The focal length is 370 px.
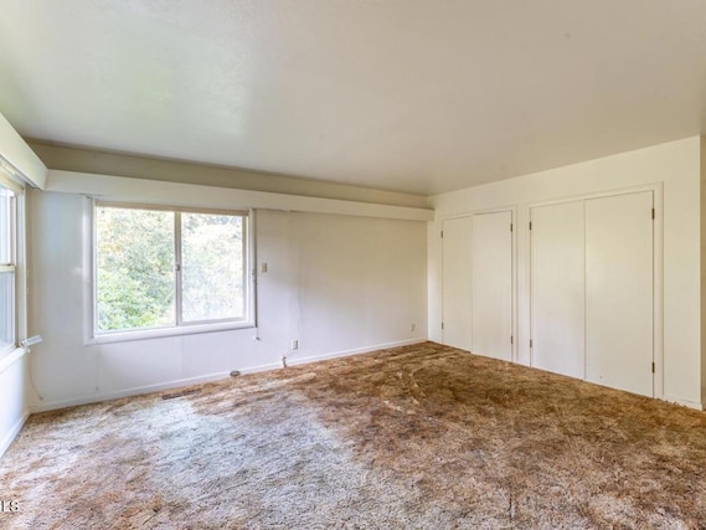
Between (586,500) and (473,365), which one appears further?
(473,365)

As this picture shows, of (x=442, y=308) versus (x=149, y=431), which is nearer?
(x=149, y=431)

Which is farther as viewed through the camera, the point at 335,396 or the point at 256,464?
the point at 335,396

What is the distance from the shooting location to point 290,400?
11.2 ft

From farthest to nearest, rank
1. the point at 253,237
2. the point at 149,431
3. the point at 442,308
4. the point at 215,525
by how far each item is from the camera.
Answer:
the point at 442,308, the point at 253,237, the point at 149,431, the point at 215,525

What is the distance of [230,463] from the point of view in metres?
2.34

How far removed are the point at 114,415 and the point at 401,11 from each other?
3.58 metres

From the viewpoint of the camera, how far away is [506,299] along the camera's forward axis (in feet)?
15.0

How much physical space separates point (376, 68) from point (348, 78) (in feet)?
0.64

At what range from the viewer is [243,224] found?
433 centimetres

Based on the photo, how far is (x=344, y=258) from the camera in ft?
16.3

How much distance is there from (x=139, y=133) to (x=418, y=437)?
10.7 ft

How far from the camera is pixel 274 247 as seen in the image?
4421mm

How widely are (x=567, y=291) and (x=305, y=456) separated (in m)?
3.21

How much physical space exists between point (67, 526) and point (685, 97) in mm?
4229

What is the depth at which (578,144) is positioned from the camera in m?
3.24

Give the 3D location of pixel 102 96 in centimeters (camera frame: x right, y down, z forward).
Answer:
(-160, -108, 239)

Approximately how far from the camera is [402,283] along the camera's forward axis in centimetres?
550

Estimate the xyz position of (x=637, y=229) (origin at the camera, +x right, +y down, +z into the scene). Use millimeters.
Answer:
(2676, -340, 3381)

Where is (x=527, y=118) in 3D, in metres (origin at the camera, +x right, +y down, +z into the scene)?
(1.29, -1.08, 2.66)

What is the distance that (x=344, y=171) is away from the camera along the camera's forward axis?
431 cm

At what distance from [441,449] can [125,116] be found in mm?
3230

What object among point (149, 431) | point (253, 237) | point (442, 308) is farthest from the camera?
point (442, 308)
